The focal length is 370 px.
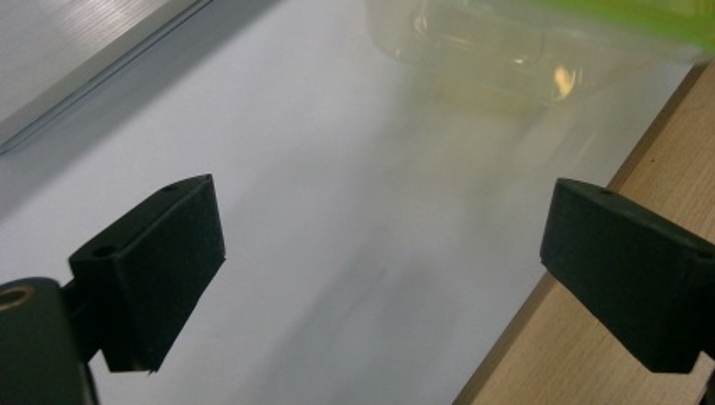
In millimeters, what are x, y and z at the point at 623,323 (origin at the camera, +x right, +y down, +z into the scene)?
(53, 24, 72)

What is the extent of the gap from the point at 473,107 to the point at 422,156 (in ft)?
0.115

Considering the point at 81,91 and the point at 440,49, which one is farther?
the point at 81,91

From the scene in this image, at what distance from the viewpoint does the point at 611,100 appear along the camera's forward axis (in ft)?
0.525

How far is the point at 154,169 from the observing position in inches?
7.10

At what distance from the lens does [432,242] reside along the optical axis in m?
0.143

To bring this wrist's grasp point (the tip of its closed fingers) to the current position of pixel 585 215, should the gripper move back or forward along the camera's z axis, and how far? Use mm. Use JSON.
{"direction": "back", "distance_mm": 31}

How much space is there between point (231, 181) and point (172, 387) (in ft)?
0.283

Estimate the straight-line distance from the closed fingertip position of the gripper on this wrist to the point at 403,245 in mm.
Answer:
36

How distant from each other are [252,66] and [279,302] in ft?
0.439

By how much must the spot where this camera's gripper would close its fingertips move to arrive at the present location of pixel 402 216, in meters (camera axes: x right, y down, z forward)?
(0.008, 0.004, 0.038)

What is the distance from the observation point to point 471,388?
0.393 feet

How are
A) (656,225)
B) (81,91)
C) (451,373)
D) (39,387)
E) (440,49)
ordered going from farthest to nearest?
(81,91) > (440,49) > (451,373) > (656,225) > (39,387)

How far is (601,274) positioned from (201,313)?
0.437ft

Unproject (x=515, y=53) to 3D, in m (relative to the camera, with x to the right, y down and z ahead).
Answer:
(0.078, -0.074, 0.180)

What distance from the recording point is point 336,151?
0.169m

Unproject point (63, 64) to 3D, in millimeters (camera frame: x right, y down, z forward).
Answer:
(-168, -79, 207)

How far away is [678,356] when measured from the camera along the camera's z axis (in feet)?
0.211

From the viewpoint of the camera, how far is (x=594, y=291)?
8.0 cm

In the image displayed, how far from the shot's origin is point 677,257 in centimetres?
6.1

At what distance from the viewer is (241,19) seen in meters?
0.224

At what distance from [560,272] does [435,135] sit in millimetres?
90

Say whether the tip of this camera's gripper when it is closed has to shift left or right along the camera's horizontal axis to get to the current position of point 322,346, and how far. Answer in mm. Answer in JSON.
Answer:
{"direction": "left", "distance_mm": 22}

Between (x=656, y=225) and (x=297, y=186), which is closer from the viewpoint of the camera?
(x=656, y=225)

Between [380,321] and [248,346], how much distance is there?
4.9 centimetres

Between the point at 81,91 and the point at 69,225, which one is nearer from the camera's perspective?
the point at 69,225

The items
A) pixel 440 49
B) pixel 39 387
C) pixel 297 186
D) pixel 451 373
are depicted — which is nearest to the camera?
pixel 39 387
